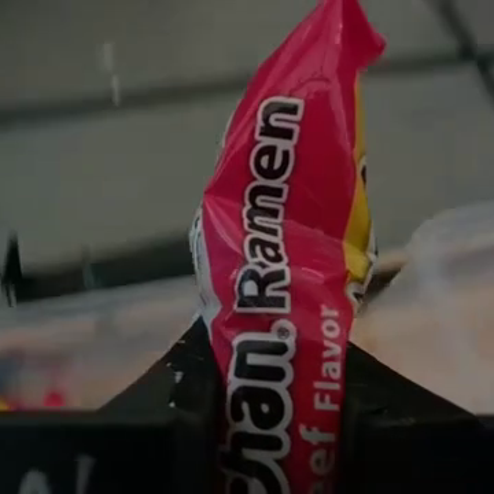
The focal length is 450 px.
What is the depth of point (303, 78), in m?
0.083
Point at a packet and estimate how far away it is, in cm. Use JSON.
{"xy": [286, 261], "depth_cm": 7.7}
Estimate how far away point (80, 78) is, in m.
1.571
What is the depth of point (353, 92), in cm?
8.4
